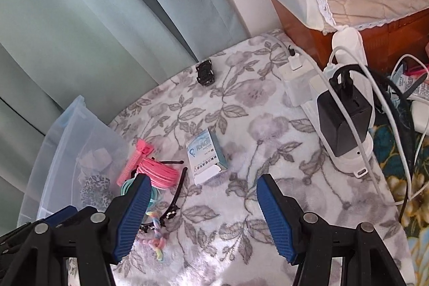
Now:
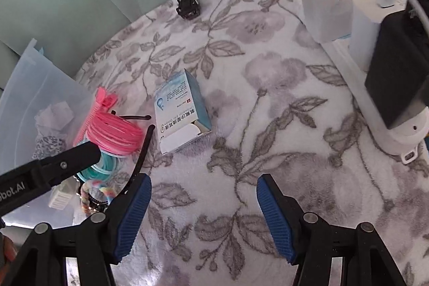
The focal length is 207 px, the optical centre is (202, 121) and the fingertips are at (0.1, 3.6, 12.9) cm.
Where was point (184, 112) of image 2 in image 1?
[210, 158]
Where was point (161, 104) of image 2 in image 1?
[193, 153]
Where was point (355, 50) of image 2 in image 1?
[315, 109]
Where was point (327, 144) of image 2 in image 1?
[301, 171]
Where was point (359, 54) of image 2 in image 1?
[316, 112]
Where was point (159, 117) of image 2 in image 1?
[192, 161]
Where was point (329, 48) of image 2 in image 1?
[303, 107]
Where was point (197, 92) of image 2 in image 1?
[217, 144]
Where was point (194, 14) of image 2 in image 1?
[210, 82]
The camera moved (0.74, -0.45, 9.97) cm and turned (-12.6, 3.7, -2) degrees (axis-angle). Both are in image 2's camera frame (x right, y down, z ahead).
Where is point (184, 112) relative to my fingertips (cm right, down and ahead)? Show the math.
Match in image 1: (210, 158)
Lens distortion: small
Corrected for the turn = (210, 158) rotated by (12.6, -3.7, 2) degrees = (196, 112)
Shift in x = 196 − 184 = 12 px
Pixels from centre = 196 − 202 = -6 px
Depth = (focal length × move right − pixels from centre × move ahead) ÷ shift = (207 × 0.74 − (-6) × 9.97) ÷ 12 = (153.18 − (-59.82)) ÷ 12 = 213 ÷ 12 = 17.8 cm
Right of the camera = (x − centre x) × depth ÷ focal length = (184 − 202) × 17.8 ÷ 207 = -1.5 cm
Down from the camera = (y − centre y) × depth ÷ focal length = (112 − 121) × 17.8 ÷ 207 = -0.8 cm
From the fingertips = (right, down, depth) − fingertips = (-1.5, -0.8, 17.8) − (0.1, 3.6, 12.9) = (-1.6, -4.4, 4.9) cm
Between the fingers? no
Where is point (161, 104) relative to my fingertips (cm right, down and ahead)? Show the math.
Match in image 1: (193, 153)
Lens distortion: too large to triangulate
Estimated depth ≈ 20.3 cm
Right of the camera = (x − centre x) × depth ÷ focal length = (161 − 202) × 20.3 ÷ 207 = -4.0 cm
Down from the camera = (y − centre y) × depth ÷ focal length = (104 − 121) × 20.3 ÷ 207 = -1.7 cm
From the fingertips = (right, down, depth) − fingertips = (-4.0, -1.7, 20.3) − (0.1, 3.6, 12.9) = (-4.1, -5.3, 7.4) cm
Between the fingers? no
